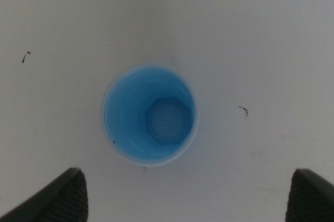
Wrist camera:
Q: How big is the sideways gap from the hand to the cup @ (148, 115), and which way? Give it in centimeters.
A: Left: 2.7 centimeters
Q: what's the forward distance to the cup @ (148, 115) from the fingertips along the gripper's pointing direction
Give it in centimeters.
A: Roughly 18.8 centimeters
